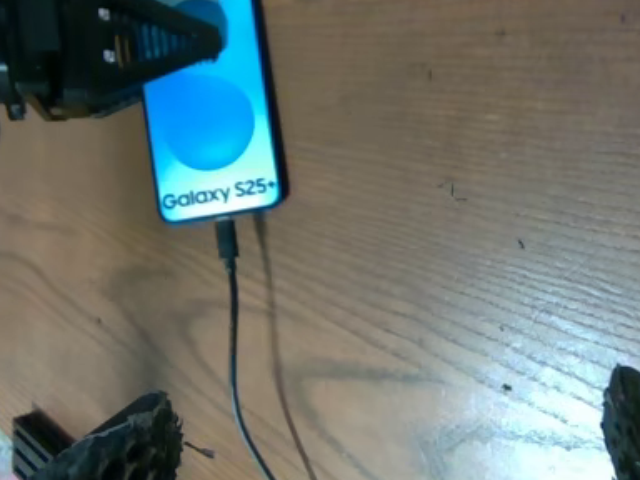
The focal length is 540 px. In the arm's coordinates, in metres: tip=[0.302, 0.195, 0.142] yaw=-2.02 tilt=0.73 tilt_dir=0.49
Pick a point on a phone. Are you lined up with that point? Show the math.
Phone: at (209, 102)
Spot straight below the gripper: (596, 306)
Error right in the picture ≈ -0.213 m
Error up in the picture ≈ 0.101 m
Picture right, in the arm's axes = (cos(yaw), sin(yaw)) = (cos(-2.02), sin(-2.02)) = (-0.434, -0.901)
Picture up, in the arm's axes = (-sin(yaw), cos(yaw)) = (0.901, -0.434)
Move = error right * picture right + error up * picture up = -0.213 * (-0.434, -0.901) + 0.101 * (0.901, -0.434) = (0.183, 0.148) m
Target = tip + move = (0.302, 0.195) + (0.183, 0.148) = (0.485, 0.343) m
Length of the move = sqrt(0.183^2 + 0.148^2) = 0.235 m
Lined up (within 0.02 m)? 0.235 >= 0.02, so no
